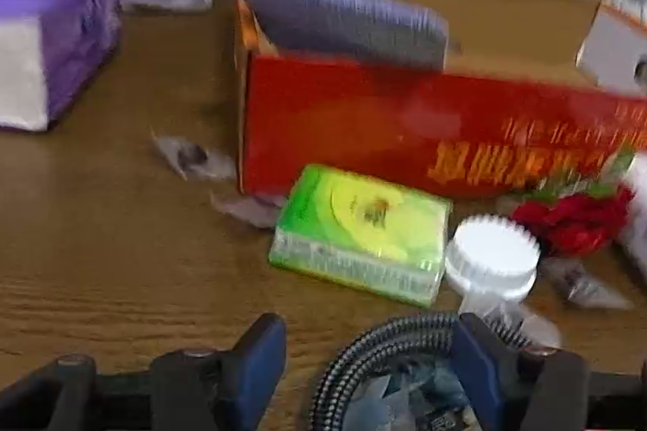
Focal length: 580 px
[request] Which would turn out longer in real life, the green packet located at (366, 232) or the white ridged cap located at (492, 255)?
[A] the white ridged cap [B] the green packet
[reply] B
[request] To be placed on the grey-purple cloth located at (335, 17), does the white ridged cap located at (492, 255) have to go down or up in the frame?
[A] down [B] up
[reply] B
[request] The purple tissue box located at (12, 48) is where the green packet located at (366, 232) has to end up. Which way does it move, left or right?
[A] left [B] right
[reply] A
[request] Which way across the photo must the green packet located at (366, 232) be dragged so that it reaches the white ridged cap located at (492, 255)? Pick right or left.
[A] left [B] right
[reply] B
